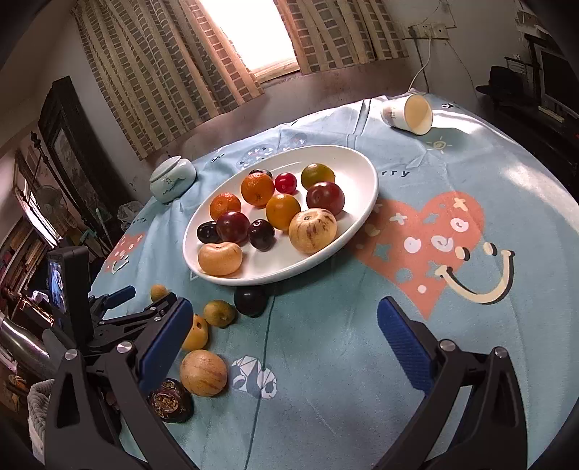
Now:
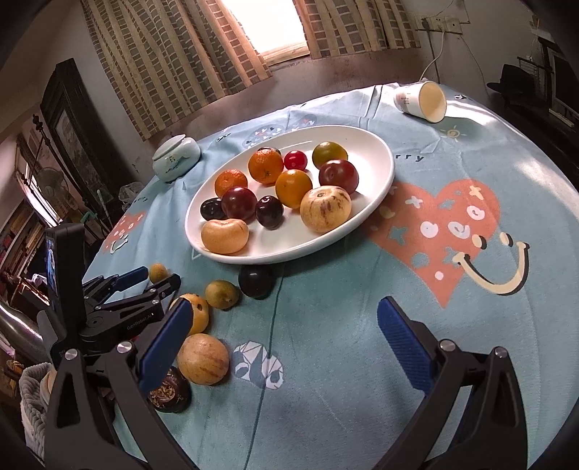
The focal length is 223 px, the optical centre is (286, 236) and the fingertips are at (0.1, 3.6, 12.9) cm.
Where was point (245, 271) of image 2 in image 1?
[240, 291]
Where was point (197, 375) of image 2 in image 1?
[198, 388]
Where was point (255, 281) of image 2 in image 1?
[250, 300]
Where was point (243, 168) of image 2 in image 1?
[236, 191]
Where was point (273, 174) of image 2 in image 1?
[264, 197]
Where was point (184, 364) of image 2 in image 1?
[186, 377]
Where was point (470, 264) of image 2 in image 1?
[453, 276]
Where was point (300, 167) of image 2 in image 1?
[289, 190]
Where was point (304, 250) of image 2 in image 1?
[293, 270]
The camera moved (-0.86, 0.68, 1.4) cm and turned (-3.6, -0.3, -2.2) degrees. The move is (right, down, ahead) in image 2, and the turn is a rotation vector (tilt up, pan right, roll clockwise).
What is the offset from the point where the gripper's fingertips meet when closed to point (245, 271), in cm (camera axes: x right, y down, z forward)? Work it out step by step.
In image 1: (240, 291)
Lens distortion: small
With the camera's turn undone = (240, 291) rotated by (3.6, 0.3, 2.2) degrees = (240, 275)
Disparity in x = 240 - 245 = -5 px, too small to triangulate
Estimated depth: about 18.5 cm
Right of the camera = (x - centre x) * depth / focal length = (245 - 286) * 18.5 / 223 = -3.4 cm
Down from the camera = (y - centre y) * depth / focal length = (271 - 236) * 18.5 / 223 = 2.9 cm
Offset = (right, down, depth) - fingertips = (-3.4, 2.9, 18.5) - (0.1, 3.6, 12.9) = (-3.5, -0.7, 5.6) cm
If I closed now, would that point be between the fingertips? no
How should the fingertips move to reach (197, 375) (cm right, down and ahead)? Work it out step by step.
In image 1: (198, 388)
Lens distortion: too large to triangulate
Estimated depth: about 12.6 cm
Right of the camera: about -6.3 cm
Down from the camera: about 9.9 cm
Offset = (right, down, depth) - fingertips = (-6.3, 9.9, 12.6) - (0.1, 3.6, 12.9) = (-6.4, 6.3, -0.3) cm
If I closed now, would that point be between the fingertips? no
